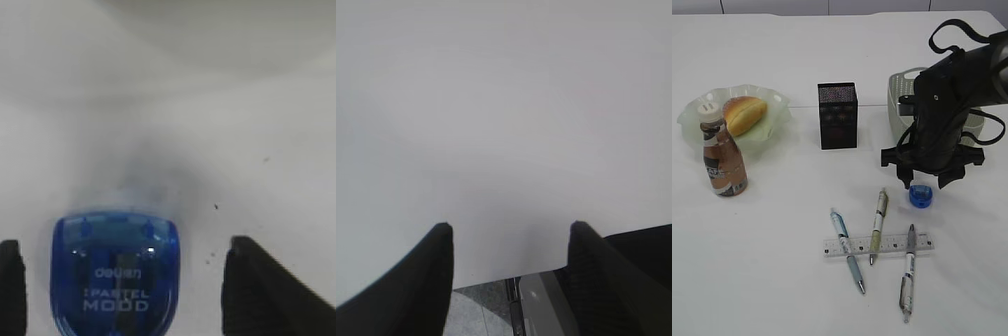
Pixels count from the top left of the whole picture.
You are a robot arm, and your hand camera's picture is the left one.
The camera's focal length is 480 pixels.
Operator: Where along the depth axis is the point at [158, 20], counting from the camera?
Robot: 0.15 m or so.
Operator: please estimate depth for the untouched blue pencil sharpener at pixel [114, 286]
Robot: Approximately 0.13 m.
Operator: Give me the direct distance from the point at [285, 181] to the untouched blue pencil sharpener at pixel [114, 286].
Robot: approx 0.06 m
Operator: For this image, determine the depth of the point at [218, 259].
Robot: Around 0.16 m.
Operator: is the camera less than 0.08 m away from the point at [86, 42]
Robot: no
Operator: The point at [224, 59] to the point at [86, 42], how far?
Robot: That's roughly 0.04 m.
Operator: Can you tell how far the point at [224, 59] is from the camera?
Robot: I'd estimate 0.15 m.
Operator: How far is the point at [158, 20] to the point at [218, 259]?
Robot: Straight line: 0.08 m.
